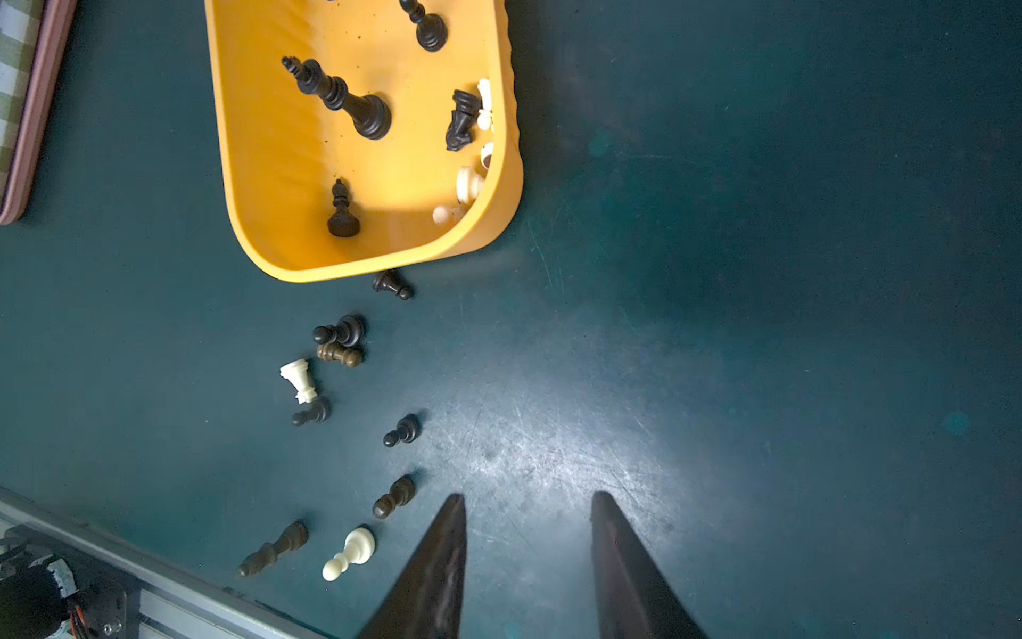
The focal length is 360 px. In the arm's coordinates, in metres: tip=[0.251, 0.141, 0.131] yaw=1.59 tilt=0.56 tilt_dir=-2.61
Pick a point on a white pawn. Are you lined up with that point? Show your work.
White pawn: at (352, 553)
Where the gripper would land: (579, 408)
Gap right in the image: about -0.155 m
Gap up in the image: about -0.102 m
Image right, in the arm's axes = (cos(yaw), sin(yaw)) = (cos(1.59), sin(1.59)) = (-0.019, 1.000)
Image up, in the arm's axes = (-sin(yaw), cos(yaw)) = (-1.000, -0.019)
Move = gap right * image right + gap up * image up = -0.155 * (-0.019, 1.000) + (-0.102) * (-1.000, -0.019) = (0.105, -0.153) m
New position = tip + move = (0.251, 0.141) + (0.105, -0.153) = (0.356, -0.012) m
Length of the move = sqrt(0.105^2 + (-0.153)^2) = 0.186 m
Lined up (within 0.02 m)? 0.186 >= 0.02, so no
